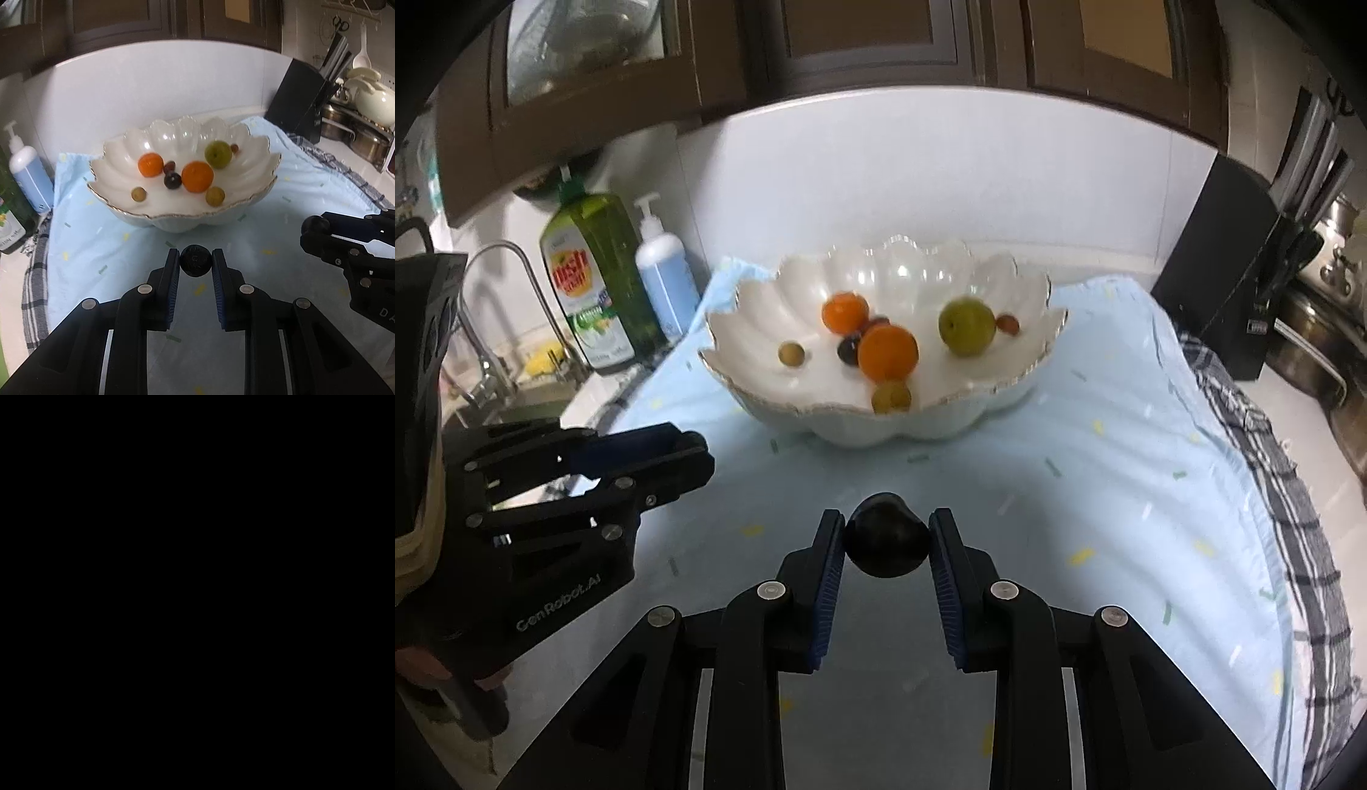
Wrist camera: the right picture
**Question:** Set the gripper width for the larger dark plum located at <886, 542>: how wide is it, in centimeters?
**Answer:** 3

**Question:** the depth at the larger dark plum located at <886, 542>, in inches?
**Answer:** 4

